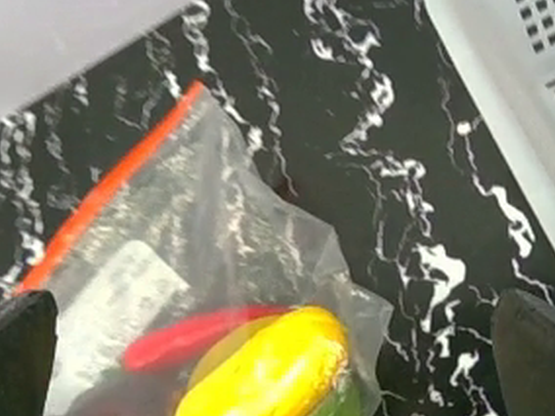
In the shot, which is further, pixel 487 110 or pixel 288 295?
pixel 288 295

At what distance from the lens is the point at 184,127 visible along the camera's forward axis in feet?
1.892

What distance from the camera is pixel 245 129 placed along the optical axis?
0.608 m

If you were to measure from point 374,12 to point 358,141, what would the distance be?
0.384ft

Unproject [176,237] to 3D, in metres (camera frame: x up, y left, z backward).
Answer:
(-0.021, 0.072, -0.553)

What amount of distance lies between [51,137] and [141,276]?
24.1cm

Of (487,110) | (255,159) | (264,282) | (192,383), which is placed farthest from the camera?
(255,159)

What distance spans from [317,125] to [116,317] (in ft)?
0.666

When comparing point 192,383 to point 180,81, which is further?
point 180,81

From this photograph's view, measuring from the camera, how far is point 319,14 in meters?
0.627

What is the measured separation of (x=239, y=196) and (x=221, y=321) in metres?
0.116

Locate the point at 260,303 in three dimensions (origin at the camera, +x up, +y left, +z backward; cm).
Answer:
(-6.5, 1.1, -51.7)

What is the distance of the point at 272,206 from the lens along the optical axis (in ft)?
1.833

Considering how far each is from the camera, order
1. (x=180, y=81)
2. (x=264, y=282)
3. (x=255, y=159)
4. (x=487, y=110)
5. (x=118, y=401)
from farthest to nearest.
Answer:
(x=180, y=81) → (x=255, y=159) → (x=264, y=282) → (x=118, y=401) → (x=487, y=110)

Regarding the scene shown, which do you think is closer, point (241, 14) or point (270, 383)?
point (270, 383)

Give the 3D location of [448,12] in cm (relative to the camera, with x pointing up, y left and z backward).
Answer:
(10.9, -9.6, -42.7)

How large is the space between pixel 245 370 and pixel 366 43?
28.8cm

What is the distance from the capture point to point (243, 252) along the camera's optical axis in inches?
21.88

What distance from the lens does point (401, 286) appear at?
0.486 m

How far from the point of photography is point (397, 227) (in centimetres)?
50.7

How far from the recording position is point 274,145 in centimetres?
58.7

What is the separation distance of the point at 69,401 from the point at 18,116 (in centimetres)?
34.4

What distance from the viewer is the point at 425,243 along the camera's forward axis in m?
0.492
